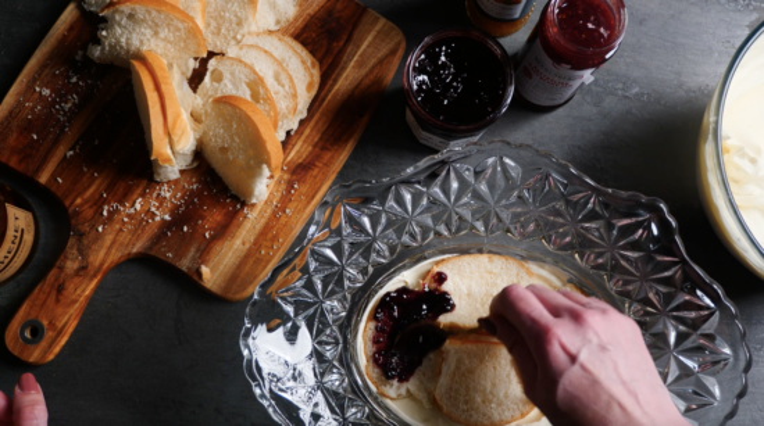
Give me the range from the camera to the cutting board handle. No need to be exact. Spell it out. sixty centimetres
I'd like the real length of the dollop of dark jam located at x=409, y=328, please. No need to be exact. Spell it out. eight centimetres
How much is the width of the jar label located at x=547, y=78? No need to be exact. Spell it out. five centimetres
need width of the cutting board handle
No need to be exact. Spell it out. four centimetres
Width of the dollop of dark jam located at x=409, y=328 please. No need to be exact. Spell it out. five centimetres
The dollop of dark jam located at x=409, y=328 to the jar label located at x=547, y=78, how far? No need to be exact. Spell it out. twenty-one centimetres
